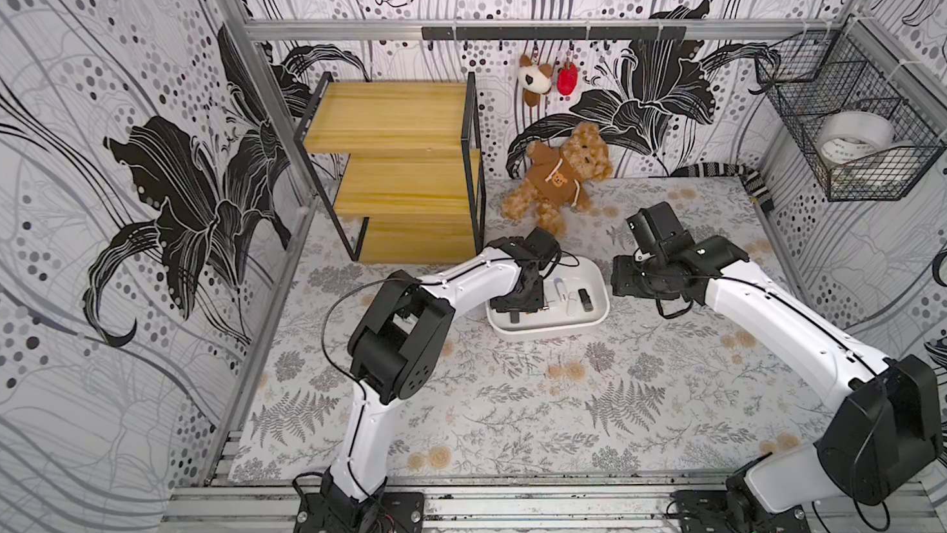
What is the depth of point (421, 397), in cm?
88.4
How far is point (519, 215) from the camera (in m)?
1.10
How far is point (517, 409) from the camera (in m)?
0.87
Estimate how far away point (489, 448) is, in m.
0.83
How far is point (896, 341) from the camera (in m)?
0.83
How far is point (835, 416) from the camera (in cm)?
44.0
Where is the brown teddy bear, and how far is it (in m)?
(556, 181), 1.125 m
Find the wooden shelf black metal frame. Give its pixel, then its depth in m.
(412, 148), 0.812 m
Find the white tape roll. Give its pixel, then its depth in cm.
(850, 134), 73.5 cm
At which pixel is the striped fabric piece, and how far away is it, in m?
(752, 177), 1.232 m
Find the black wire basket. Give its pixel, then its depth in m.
(868, 126), 0.739 m
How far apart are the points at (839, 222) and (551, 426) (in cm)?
72.9
